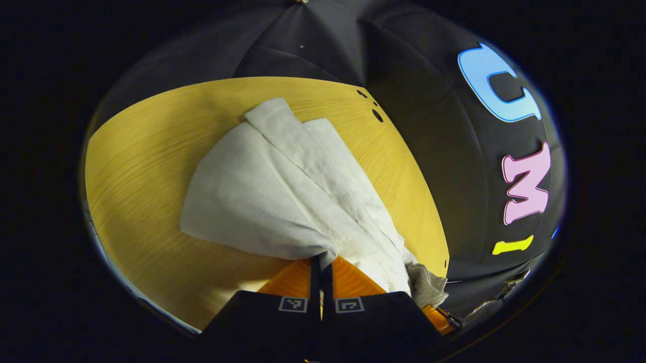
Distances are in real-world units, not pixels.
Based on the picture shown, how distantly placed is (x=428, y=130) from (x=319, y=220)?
1.759 feet

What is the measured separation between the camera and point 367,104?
0.42 metres

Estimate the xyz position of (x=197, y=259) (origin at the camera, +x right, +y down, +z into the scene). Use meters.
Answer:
(-0.093, 0.063, 0.080)

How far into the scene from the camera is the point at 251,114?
0.14 metres

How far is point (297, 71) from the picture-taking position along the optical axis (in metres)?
0.43

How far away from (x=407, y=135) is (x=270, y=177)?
56.9 centimetres

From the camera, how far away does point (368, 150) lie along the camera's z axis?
11.61 inches

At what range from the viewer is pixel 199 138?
0.341ft

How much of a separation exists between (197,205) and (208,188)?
0.02 meters

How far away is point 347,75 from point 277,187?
1.905ft

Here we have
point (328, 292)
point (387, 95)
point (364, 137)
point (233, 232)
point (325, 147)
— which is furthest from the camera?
point (387, 95)

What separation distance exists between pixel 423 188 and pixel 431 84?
41.7 centimetres

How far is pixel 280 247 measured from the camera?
0.389 feet

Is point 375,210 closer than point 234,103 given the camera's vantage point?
No

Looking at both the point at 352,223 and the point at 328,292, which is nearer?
the point at 328,292

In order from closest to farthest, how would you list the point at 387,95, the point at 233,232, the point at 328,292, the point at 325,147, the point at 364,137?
the point at 328,292 < the point at 233,232 < the point at 325,147 < the point at 364,137 < the point at 387,95

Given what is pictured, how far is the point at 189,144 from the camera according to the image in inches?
3.79

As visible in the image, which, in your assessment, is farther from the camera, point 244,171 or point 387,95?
point 387,95

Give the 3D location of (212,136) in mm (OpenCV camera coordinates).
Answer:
(-98, -48, 113)

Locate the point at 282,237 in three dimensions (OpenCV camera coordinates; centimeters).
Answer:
(-3.2, 4.8, 12.0)

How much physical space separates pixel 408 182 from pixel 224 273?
1.465 feet

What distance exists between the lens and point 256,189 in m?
0.12

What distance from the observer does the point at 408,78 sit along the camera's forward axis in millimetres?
364
